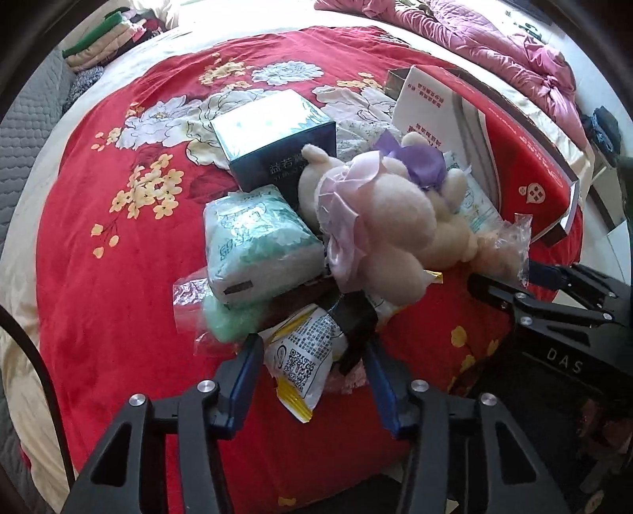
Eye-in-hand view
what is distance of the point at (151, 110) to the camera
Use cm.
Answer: roughly 25.6 cm
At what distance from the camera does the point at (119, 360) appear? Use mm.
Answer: roughly 130 mm
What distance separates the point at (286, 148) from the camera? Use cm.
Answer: roughly 13.8 cm
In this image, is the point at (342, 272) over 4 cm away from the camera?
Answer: yes
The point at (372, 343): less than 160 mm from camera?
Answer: yes
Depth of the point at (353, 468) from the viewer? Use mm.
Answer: roughly 129 mm
